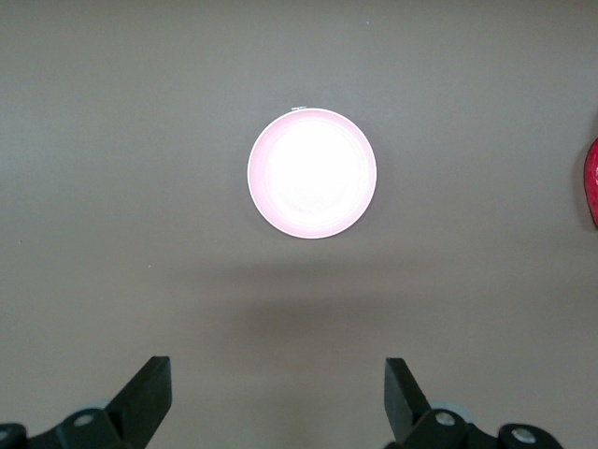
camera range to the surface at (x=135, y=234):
60.1 cm
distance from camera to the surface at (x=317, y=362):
61.9 cm
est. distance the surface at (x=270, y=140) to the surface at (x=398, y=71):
22.4 cm
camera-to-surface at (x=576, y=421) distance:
61.7 cm
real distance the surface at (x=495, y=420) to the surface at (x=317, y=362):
32.6 cm
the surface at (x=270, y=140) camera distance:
56.4 cm
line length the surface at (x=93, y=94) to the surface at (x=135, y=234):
23.3 cm
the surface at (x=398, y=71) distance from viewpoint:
55.6 cm
